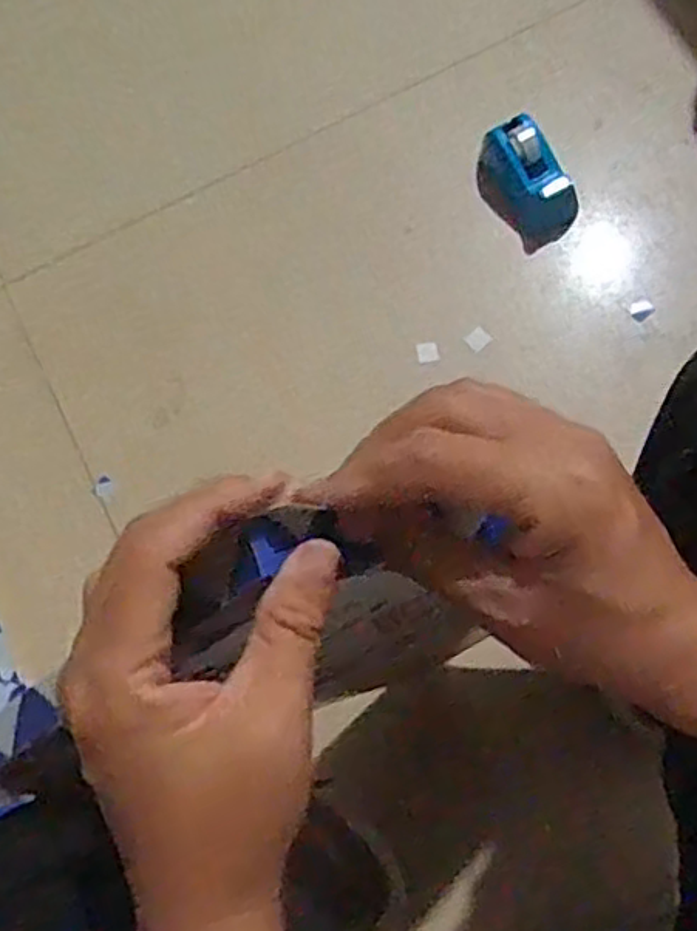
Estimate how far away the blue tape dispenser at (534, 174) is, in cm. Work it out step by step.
Edge pixels: (490, 128), (559, 239)
Physical size ≈ 13.1 cm
Size in pixels = √((559 - 490)² + (239 - 128)²) = 131 px
Focal length ≈ 860 px
Depth = focal length · physical size / size in pixels = 860 · 13.1 / 131 = 86.0 cm
